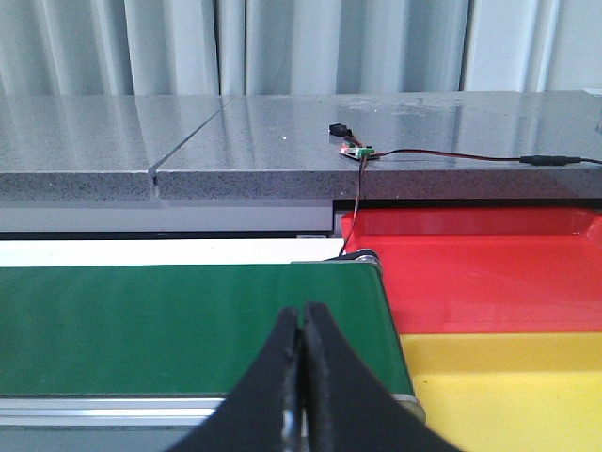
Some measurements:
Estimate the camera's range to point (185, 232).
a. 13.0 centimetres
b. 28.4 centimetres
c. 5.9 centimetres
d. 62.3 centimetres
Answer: d
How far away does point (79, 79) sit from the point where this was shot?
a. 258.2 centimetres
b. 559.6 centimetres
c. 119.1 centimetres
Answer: c
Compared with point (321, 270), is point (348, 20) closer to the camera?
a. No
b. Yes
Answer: a
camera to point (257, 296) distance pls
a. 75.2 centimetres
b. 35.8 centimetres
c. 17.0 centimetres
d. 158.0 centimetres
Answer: b
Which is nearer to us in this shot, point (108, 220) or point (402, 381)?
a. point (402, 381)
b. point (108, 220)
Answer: a
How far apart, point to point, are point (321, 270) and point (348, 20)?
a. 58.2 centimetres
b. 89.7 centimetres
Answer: b
